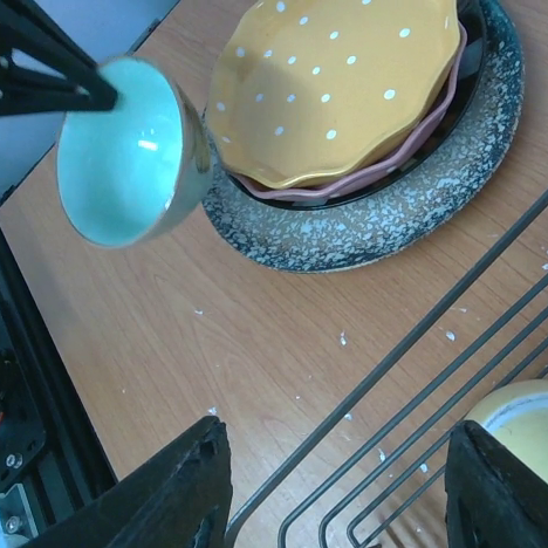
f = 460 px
Prompt: Which way and how far, horizontally and vertically, to line the fingers up with the orange white-dotted scalloped plate at <334, 82>?
Response: left by 0.005 m / up by 0.046 m

Prompt: how far is the large grey speckled plate at <346, 234> in front of gripper along the direction its pointing
Response: 0.239 m

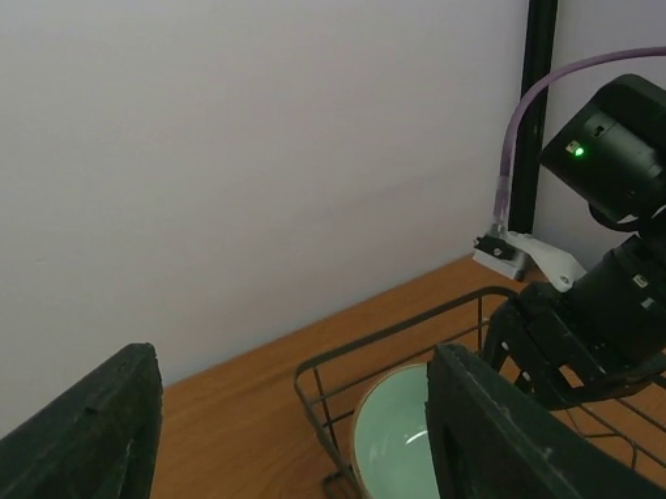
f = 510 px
Prompt: Which way and how far, horizontally and vertically, to line the fingers up with the bowl at <396, 442>?
Response: right by 0.075 m / down by 0.248 m

Prompt: how far is the bowl at <396, 442> in front of gripper along the direction its pointing
Response: 0.186 m

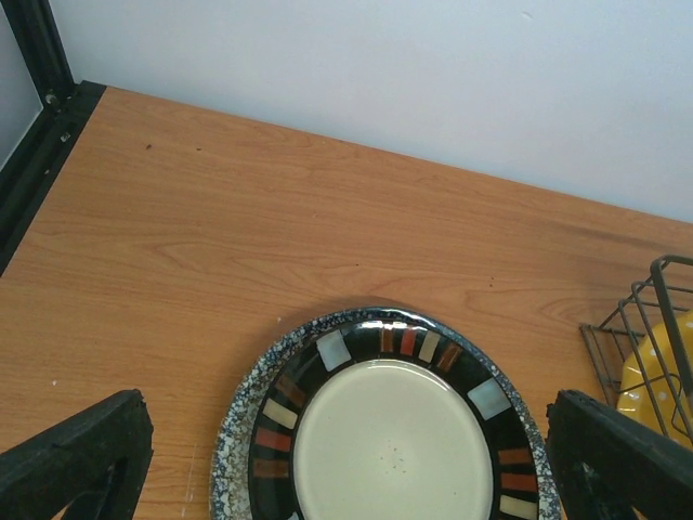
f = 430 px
Prompt: Which way and how far, horizontally and vertically, to line the fingers up with the dark-rimmed plate at <390, 444>?
Response: right by 0.034 m / down by 0.200 m

Prompt: how far is the orange plate at <653, 374> in front of gripper along the direction its pointing
Response: 0.250 m

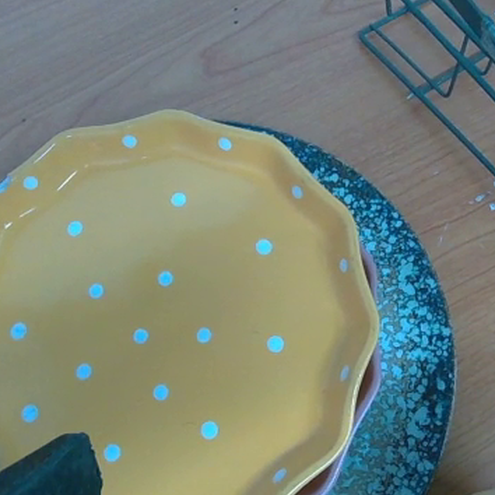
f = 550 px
Prompt: how far is the large grey speckled plate at <414, 350> in front of gripper along the direction its pointing
Response: 0.165 m

